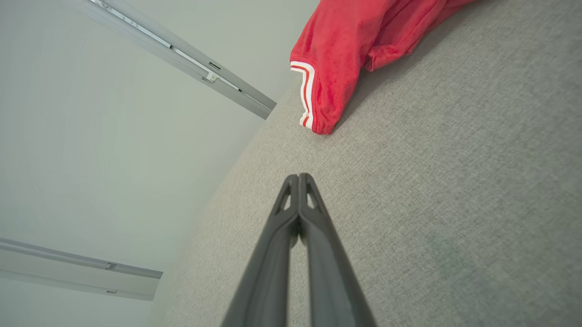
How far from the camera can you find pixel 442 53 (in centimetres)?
17.9

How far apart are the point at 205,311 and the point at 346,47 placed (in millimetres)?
387

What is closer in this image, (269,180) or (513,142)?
(513,142)

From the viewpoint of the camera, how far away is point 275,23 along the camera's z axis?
655 millimetres

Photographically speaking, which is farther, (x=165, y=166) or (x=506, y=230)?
(x=165, y=166)

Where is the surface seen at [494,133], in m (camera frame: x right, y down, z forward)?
(0.123, -0.018, 0.131)

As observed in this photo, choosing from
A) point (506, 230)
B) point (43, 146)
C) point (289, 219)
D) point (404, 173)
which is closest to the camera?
point (289, 219)

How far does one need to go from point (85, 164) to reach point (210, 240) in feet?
2.186

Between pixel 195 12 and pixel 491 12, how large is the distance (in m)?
0.675

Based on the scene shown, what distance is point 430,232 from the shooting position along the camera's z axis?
0.458 feet

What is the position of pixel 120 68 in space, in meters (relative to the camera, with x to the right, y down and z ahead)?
(-0.486, -0.270, 0.630)

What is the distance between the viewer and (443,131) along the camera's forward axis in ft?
0.510

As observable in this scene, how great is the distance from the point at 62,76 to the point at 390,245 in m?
0.887

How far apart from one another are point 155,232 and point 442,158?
1.128 m

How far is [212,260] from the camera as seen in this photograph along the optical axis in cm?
37.1

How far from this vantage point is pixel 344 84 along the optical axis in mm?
214

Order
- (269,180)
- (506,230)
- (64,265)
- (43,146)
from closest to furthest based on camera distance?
(506,230), (269,180), (43,146), (64,265)

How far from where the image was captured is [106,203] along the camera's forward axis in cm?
85.2

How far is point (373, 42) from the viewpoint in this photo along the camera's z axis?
19.0 centimetres

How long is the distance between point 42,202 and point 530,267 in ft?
4.054

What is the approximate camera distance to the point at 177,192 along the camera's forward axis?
0.897m

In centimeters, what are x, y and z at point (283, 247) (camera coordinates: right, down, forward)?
(-0.2, 2.7, 7.1)

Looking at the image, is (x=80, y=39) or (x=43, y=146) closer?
(x=80, y=39)
